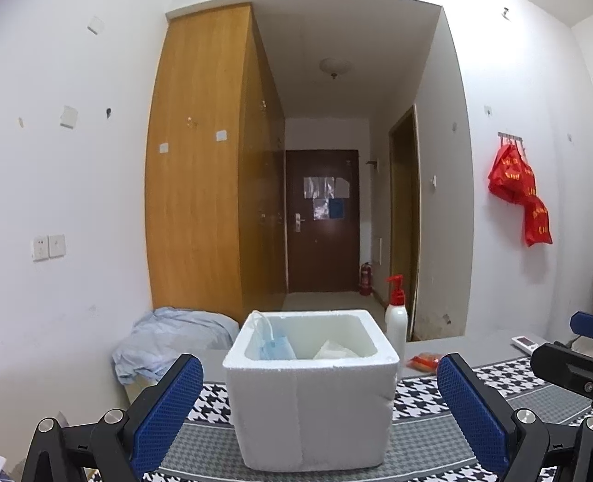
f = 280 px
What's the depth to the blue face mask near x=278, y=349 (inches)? 14.9 in or so.
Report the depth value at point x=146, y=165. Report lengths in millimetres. 1487 mm from the camera.
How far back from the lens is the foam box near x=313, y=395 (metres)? I'd estimate 0.248 m.
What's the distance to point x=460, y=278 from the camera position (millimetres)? Its depth is about 1453 mm.
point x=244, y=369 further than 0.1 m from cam yes
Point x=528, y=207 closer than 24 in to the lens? no
